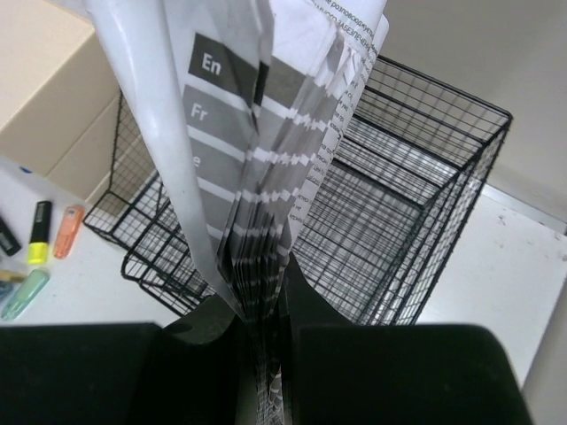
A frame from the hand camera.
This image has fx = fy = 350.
> depth from camera for the point at (279, 208)
(a) 0.024 m
(b) 0.047 m
(c) 0.090 m
c
> Which of these two is further from the camera: the point at (68, 266), the point at (73, 139)?
(a) the point at (68, 266)
(b) the point at (73, 139)
a
> Determine whether the point at (70, 122) is located at a distance greater than 0.7 m from the camera.
(a) Yes
(b) No
b
> Estimate depth: the point at (484, 227).
(a) 0.306 m
(b) 0.527 m
(c) 0.102 m
(d) 0.177 m
b
